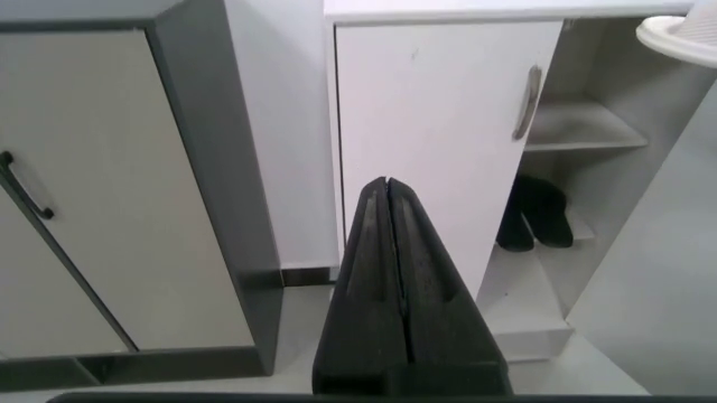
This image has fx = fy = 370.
(1) What's the 3D distance the spot at pixel (36, 78) to the spot at pixel (104, 196), in cm? Use a full sentence.
Solution: Between the spot at pixel (36, 78) and the spot at pixel (104, 196), the distance is 15.7 cm.
(2) What's the 3D distance the spot at pixel (308, 305) to the spot at pixel (319, 277), in cm? Use a full sentence.
Solution: The distance of the spot at pixel (308, 305) from the spot at pixel (319, 277) is about 7.9 cm.
(3) From the camera, how far is the spot at pixel (664, 287), in cm? Use a full sentence.
Solution: Seen from the camera, the spot at pixel (664, 287) lies at a depth of 57.1 cm.
(4) Which is nearer to the camera, would you say: the spot at pixel (104, 196) or the spot at pixel (36, 78)? Use a full sentence.
Solution: Of the spot at pixel (104, 196) and the spot at pixel (36, 78), nearest the camera position is the spot at pixel (36, 78).
(5) I want to know how far the spot at pixel (292, 179) is from the spot at pixel (664, 287). I need it in cm. Use a full sentence.
Solution: The spot at pixel (292, 179) and the spot at pixel (664, 287) sit about 68.6 cm from each other.
